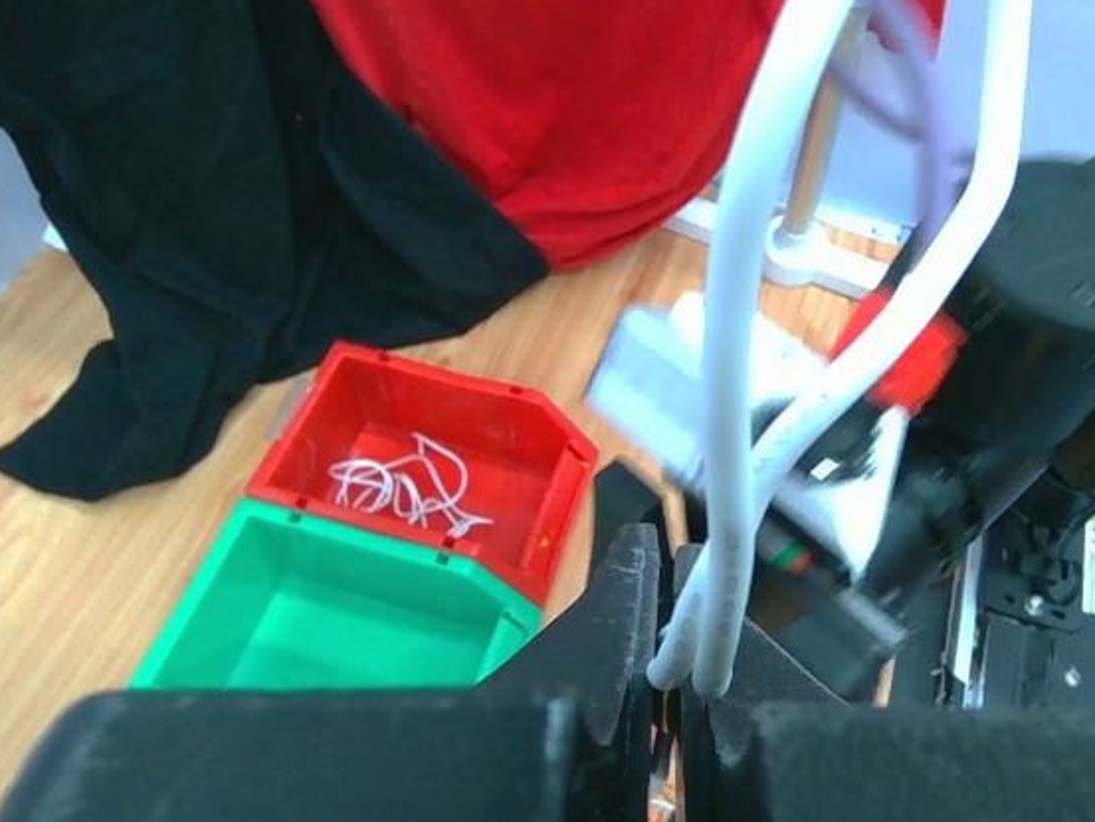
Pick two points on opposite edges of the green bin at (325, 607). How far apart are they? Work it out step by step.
Actual span ≈ 17.7 cm
Edges: (185, 595), (519, 595)
Apparent span = 519 − 185 = 334 px
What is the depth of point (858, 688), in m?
0.194
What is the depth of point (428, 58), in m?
0.570
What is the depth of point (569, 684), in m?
0.082
